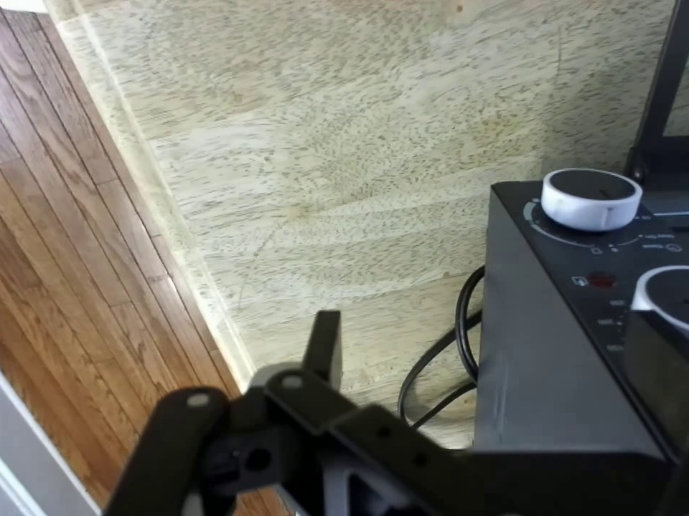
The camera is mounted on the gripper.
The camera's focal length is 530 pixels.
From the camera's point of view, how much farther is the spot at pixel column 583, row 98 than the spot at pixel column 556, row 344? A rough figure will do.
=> 8 centimetres
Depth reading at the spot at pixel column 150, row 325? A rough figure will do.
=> 133 centimetres
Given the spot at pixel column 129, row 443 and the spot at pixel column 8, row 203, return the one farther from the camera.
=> The spot at pixel column 129, row 443
